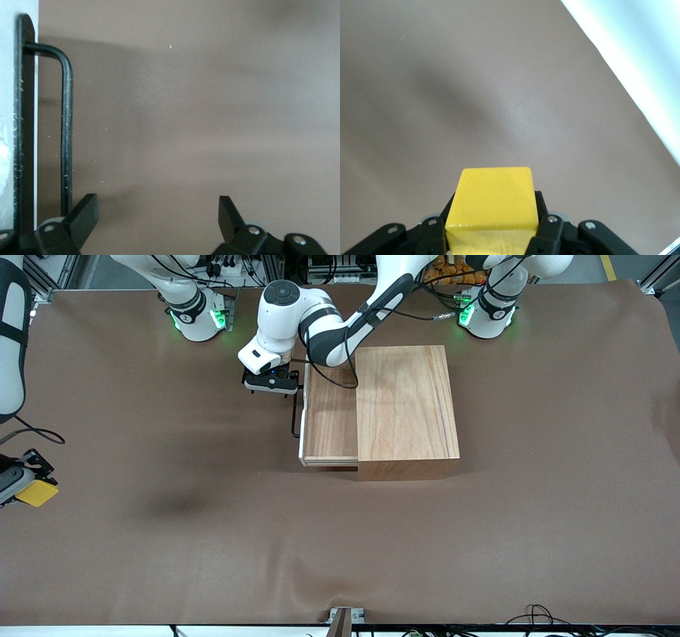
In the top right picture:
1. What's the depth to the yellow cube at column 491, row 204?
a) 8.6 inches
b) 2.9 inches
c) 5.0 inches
c
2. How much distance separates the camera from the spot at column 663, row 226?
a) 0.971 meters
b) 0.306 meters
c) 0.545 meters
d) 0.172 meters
c
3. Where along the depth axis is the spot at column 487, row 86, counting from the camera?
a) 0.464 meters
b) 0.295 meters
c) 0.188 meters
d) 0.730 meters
a
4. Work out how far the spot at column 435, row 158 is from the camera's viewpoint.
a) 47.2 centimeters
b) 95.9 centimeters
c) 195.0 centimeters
a
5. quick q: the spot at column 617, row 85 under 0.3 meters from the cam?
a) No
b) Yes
a
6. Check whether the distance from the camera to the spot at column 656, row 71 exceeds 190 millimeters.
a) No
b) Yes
b
